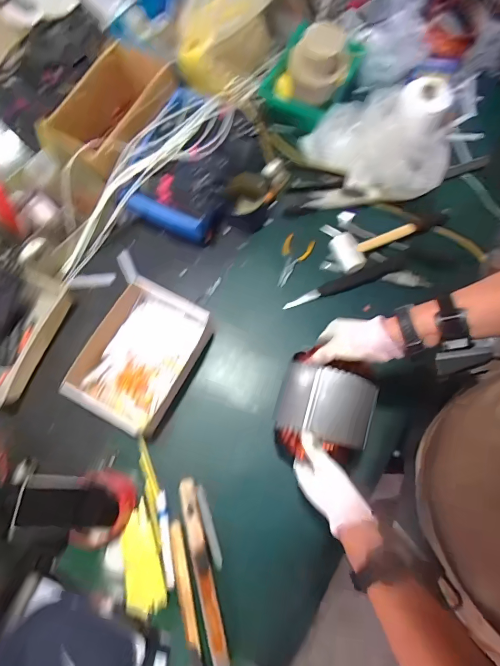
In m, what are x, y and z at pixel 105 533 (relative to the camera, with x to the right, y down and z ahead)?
(-0.243, 0.337, 0.629)

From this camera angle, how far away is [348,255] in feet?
2.612

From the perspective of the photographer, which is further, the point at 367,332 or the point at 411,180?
the point at 411,180

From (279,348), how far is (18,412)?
539mm

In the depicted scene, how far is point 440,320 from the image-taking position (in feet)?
1.576

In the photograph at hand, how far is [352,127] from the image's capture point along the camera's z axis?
0.837 meters

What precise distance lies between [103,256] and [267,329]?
38.8 centimetres

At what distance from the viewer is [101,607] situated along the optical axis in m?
0.598

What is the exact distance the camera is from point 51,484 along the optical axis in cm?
59.2

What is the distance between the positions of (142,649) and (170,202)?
75.6 cm

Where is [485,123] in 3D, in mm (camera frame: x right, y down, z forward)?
(576, -513, 919)

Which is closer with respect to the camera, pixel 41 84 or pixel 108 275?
pixel 108 275

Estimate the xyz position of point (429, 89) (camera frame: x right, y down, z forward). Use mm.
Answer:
(352, -478, 734)

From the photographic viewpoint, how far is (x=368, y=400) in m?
0.599

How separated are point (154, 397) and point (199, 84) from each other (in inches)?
35.13

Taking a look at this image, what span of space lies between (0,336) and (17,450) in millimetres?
228

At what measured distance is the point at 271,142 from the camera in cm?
81.9

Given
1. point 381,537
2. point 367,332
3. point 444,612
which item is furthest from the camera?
point 367,332

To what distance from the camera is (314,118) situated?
880 millimetres

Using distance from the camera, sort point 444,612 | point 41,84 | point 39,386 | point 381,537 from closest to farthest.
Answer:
1. point 444,612
2. point 381,537
3. point 39,386
4. point 41,84

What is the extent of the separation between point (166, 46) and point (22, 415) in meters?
0.866

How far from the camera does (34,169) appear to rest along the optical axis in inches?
27.33

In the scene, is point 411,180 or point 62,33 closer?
point 411,180
